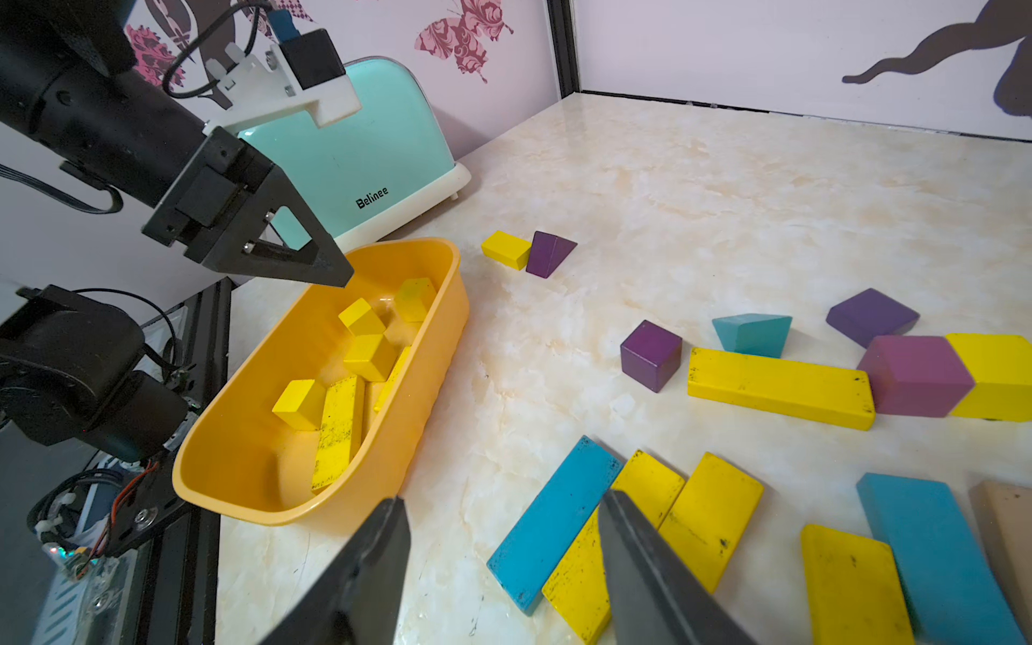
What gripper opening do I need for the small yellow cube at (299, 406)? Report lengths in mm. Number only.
38

